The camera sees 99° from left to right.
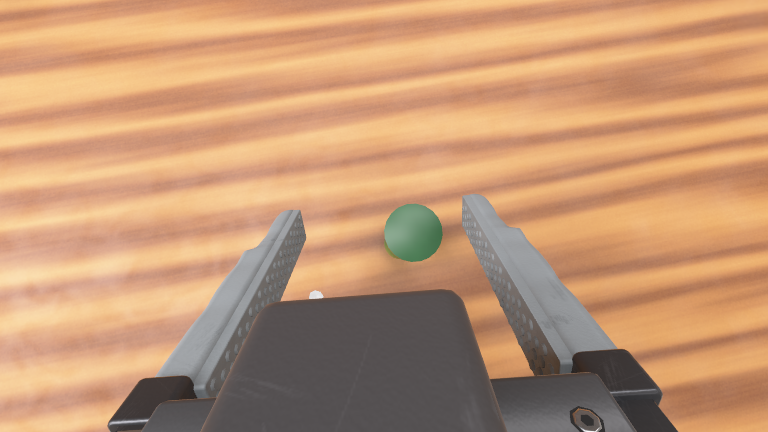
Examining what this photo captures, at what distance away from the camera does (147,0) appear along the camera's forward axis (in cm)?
29.3

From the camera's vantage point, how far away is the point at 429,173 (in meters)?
0.278

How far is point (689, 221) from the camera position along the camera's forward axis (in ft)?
0.917

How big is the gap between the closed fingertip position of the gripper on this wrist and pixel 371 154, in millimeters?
122

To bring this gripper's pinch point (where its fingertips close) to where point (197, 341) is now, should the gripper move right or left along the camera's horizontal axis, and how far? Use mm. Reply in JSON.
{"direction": "left", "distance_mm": 49}

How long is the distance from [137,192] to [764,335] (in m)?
0.520

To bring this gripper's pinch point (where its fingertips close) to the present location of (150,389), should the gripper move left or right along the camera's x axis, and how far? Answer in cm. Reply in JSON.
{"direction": "left", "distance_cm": 5.1}

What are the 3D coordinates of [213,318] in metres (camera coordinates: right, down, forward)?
(-0.050, 0.030, 0.096)

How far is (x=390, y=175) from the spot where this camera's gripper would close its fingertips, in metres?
0.114

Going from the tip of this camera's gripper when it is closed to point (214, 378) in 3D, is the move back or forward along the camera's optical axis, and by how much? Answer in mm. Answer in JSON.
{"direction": "back", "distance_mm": 89}

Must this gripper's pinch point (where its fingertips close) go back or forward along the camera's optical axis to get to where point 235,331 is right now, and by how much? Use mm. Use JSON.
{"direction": "back", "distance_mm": 76}

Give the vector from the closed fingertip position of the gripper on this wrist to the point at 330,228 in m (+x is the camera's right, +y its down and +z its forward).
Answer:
(-0.043, 0.010, 0.100)

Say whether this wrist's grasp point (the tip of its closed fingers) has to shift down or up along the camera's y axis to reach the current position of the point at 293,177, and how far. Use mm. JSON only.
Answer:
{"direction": "up", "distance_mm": 32}

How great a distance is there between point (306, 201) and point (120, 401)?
200mm

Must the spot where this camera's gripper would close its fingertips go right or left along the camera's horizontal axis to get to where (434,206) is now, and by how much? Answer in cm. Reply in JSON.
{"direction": "right", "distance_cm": 4.3}

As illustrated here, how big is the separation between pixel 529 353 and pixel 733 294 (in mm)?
306

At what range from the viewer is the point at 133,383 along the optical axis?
9.71 inches

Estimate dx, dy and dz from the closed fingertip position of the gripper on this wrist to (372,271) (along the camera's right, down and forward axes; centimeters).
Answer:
(-0.8, 4.4, 9.6)

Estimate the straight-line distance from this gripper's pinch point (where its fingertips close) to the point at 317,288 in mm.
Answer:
120

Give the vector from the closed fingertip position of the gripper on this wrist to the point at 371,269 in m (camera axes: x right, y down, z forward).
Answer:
(-0.009, 0.042, 0.096)
